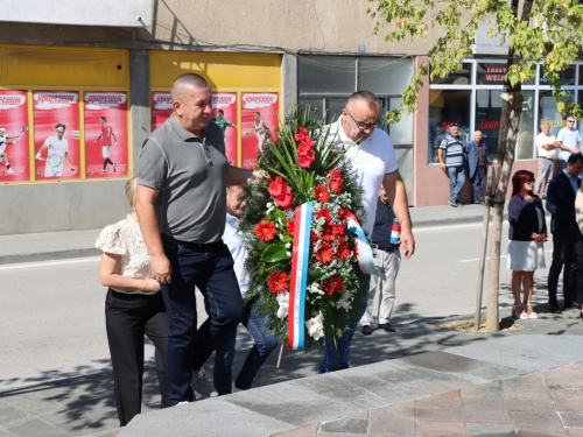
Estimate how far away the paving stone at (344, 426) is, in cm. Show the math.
Edge pixels: (320, 424), (368, 426)
Physical size: about 24.7 cm
Apparent size = sqrt((368 - 320)^2 + (426 - 424)^2) = 48 px
Focal length: about 960 px
Depth = focal length * physical size / apparent size = 960 * 24.7 / 48 = 494.0 cm
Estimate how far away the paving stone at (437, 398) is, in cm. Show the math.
Edge pixels: (414, 401), (461, 398)
Physical size: about 26.6 cm
Apparent size = sqrt((461 - 414)^2 + (401 - 398)^2) = 47 px
Depth = focal length * physical size / apparent size = 960 * 26.6 / 47 = 543.3 cm
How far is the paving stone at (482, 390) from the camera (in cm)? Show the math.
Edge pixels: (462, 395), (501, 387)
Physical size: about 23.8 cm
Apparent size = sqrt((501 - 462)^2 + (395 - 387)^2) = 40 px
Depth = focal length * physical size / apparent size = 960 * 23.8 / 40 = 571.2 cm
